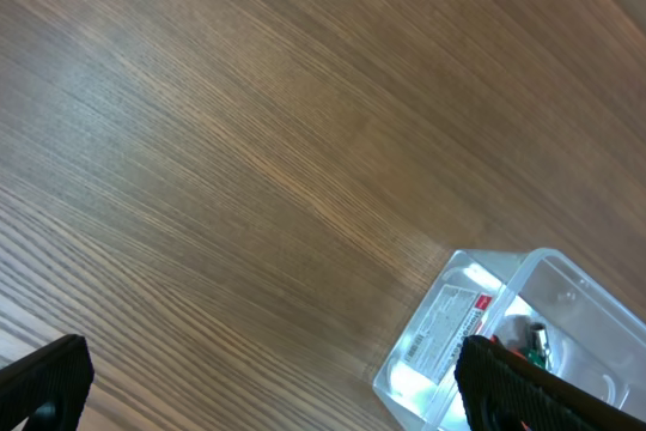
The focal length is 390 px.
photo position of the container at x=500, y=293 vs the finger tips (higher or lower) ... higher
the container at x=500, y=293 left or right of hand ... right
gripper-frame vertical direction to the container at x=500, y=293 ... down
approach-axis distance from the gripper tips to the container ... 0.16 m
